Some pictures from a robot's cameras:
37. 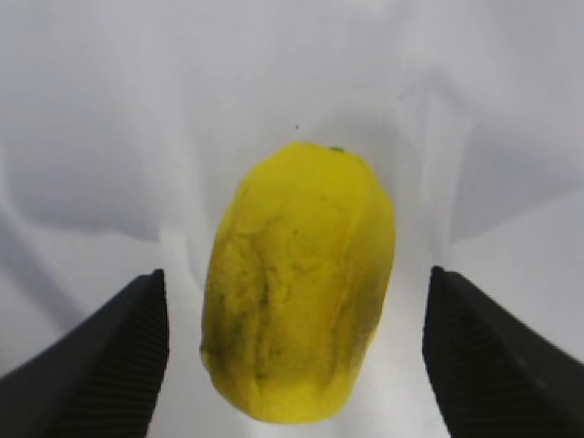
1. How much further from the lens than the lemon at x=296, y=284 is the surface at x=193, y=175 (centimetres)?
Approx. 4.7 centimetres
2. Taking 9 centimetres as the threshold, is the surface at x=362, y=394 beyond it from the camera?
Yep
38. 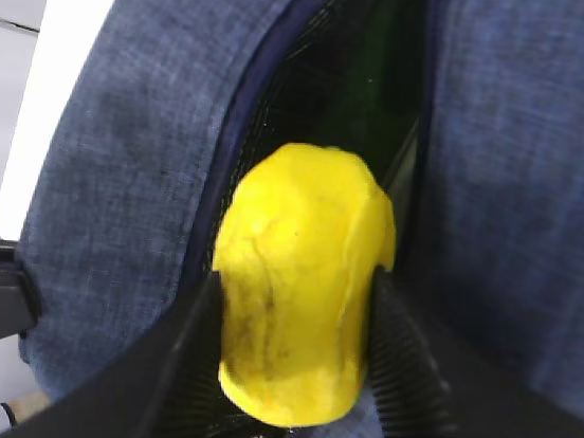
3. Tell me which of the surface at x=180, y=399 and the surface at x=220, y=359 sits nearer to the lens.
The surface at x=180, y=399
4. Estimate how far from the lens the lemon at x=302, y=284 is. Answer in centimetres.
Approx. 10.6 centimetres
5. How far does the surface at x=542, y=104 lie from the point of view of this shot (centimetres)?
Approx. 11.0 centimetres
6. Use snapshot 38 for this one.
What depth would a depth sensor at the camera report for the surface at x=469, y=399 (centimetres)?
Approx. 7.1 centimetres
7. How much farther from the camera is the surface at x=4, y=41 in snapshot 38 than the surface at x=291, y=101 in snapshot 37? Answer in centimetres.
47.0 centimetres
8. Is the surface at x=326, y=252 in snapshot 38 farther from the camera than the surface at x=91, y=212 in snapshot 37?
Nope
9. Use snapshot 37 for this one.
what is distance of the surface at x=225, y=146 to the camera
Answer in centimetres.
Approx. 15.1 centimetres
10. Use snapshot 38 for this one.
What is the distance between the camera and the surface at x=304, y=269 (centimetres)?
Approx. 10.6 centimetres
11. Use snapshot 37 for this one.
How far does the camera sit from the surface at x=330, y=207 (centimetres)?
Approx. 10.9 centimetres
